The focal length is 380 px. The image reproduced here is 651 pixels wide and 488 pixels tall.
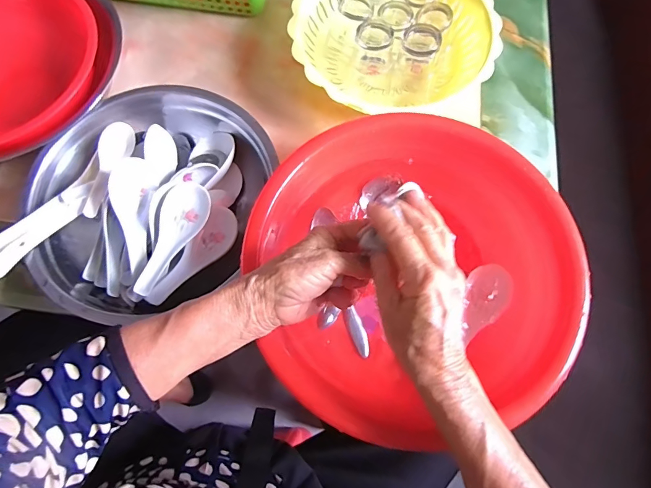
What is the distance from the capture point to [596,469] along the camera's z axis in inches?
32.25

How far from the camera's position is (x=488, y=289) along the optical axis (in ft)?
1.31

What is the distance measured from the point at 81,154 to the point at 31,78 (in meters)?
0.21

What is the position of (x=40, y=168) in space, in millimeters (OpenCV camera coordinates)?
(-304, -81, 409)

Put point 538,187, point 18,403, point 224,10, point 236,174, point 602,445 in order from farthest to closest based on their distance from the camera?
1. point 602,445
2. point 224,10
3. point 236,174
4. point 538,187
5. point 18,403

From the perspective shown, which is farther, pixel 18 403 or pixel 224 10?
pixel 224 10

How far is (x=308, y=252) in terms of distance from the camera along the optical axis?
0.30 m

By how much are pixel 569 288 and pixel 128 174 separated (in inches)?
17.47

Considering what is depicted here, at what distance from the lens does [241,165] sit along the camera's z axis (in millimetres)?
458

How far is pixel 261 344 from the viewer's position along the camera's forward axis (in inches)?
12.85

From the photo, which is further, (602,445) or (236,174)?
(602,445)

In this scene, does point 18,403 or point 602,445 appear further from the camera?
point 602,445

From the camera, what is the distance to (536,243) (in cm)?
37.8

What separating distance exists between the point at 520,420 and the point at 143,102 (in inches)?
20.02

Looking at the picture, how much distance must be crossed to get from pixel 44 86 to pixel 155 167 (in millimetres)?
286

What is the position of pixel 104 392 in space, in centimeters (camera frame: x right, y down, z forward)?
(-15.7, 10.5, 27.2)

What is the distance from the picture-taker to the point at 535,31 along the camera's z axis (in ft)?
1.78

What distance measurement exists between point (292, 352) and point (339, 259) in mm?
101

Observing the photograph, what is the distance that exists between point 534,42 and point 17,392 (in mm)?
688

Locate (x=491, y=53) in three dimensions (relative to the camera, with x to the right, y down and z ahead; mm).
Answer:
(194, -224, 450)

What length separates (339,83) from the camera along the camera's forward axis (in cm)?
51.0

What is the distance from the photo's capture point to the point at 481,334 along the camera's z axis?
0.40 m

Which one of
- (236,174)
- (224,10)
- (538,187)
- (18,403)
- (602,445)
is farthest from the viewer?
(602,445)
